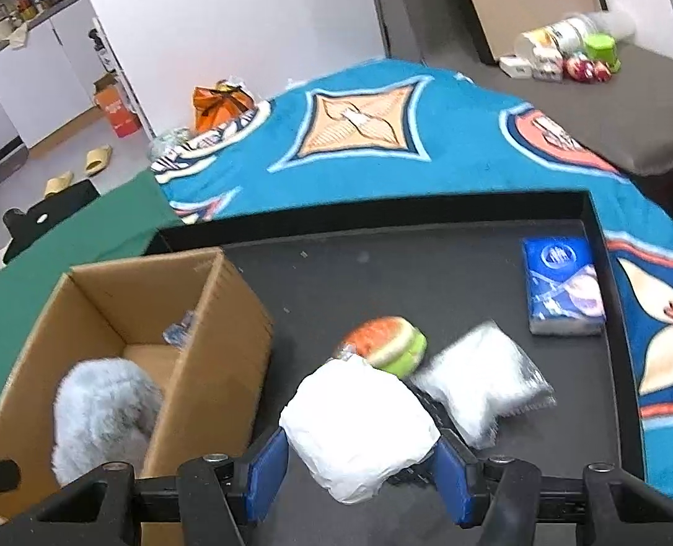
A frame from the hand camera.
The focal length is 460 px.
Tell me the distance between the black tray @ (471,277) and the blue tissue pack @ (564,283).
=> about 3.0 inches
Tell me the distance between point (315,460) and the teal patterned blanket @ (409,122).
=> about 18.7 inches
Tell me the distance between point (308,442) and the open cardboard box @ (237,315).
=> about 6.7 inches
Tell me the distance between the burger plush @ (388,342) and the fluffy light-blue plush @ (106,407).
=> about 7.1 inches
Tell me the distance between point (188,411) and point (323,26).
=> about 64.2 inches
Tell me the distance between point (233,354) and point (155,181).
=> about 16.8 inches
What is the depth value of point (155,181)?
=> about 24.0 inches
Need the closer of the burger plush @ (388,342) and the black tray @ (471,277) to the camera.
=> the burger plush
